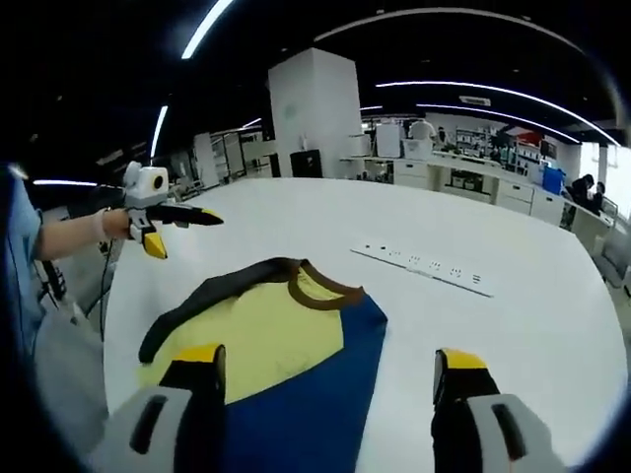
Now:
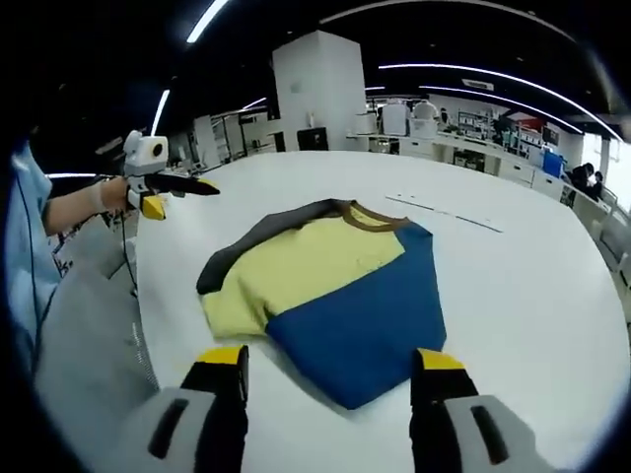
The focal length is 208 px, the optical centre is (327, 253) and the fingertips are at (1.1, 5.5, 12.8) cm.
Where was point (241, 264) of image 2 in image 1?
[172, 339]
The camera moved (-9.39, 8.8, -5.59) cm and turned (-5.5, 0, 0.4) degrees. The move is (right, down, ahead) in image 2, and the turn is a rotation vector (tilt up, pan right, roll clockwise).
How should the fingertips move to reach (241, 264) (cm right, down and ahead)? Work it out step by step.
In image 1: (172, 339)
Lens distortion: too large to triangulate
Depth ≈ 27.6 cm
Right of the camera ≈ -12.2 cm
Down from the camera ≈ 1.6 cm
From the fingertips = (right, down, depth) - fingertips = (-12.2, 1.6, 27.6) - (1.1, 5.5, 12.8) = (-13.3, -3.9, 14.8) cm
Would the fingertips close on that exact spot? no
